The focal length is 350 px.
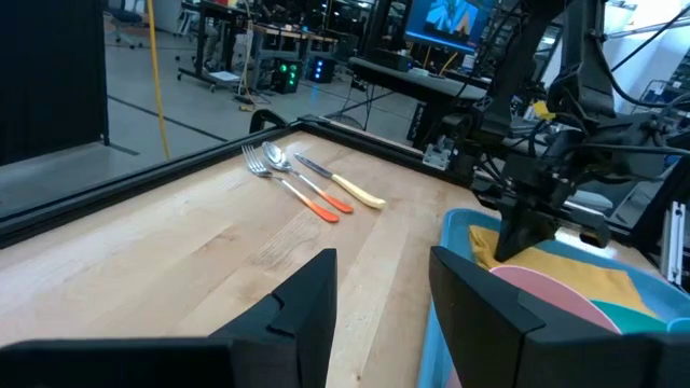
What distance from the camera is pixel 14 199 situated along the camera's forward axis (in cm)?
157.7

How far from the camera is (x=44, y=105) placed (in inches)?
75.73

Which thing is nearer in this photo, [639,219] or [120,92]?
[639,219]

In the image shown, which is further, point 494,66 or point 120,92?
point 120,92

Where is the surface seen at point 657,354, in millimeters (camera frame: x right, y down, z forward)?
(31, 16, 35)

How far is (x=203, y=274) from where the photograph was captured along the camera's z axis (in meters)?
0.317

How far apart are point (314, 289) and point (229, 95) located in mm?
4324

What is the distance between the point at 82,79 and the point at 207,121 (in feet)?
3.510

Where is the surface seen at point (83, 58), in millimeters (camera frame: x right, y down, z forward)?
(-1595, -839, 2081)

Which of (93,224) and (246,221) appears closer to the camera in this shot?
(93,224)

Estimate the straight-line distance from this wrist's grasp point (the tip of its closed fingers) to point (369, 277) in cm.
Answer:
27.6

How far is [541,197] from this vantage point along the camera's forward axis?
17.67 inches

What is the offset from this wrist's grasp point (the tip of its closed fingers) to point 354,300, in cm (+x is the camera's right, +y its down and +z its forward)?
(-0.4, 8.1, 23.0)

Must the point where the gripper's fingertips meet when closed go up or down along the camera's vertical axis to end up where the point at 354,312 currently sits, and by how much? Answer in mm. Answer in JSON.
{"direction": "down", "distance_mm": 87}

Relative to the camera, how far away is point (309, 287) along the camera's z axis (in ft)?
0.256

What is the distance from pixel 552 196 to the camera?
17.26 inches

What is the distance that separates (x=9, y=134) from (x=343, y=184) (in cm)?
213.7

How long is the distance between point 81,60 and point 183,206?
233.3cm

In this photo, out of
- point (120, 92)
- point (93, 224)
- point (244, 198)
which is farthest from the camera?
point (120, 92)

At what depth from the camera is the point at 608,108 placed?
1.500 feet

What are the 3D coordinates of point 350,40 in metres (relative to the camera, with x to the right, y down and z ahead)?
(0.039, -2.119, 4.684)

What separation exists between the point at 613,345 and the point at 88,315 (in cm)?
31.3

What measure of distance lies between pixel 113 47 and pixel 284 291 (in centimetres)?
571.7

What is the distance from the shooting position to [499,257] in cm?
47.2

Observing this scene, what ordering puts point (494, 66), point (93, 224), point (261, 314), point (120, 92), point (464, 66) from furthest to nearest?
point (120, 92) → point (464, 66) → point (494, 66) → point (93, 224) → point (261, 314)

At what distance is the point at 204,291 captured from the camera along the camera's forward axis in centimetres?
30.0

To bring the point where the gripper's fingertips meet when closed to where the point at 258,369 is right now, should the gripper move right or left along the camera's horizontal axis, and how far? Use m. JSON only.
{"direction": "left", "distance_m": 0.021}
